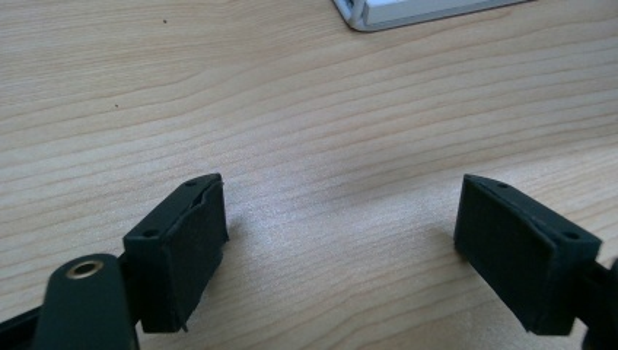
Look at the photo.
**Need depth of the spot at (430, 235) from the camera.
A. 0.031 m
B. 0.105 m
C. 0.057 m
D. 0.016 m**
B

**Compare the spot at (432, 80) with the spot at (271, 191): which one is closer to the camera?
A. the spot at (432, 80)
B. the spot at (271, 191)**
B

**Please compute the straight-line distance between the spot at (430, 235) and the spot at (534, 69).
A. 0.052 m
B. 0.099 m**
B

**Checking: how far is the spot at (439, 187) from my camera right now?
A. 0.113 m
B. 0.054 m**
A

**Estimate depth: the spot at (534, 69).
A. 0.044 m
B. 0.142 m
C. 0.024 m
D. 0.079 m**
B

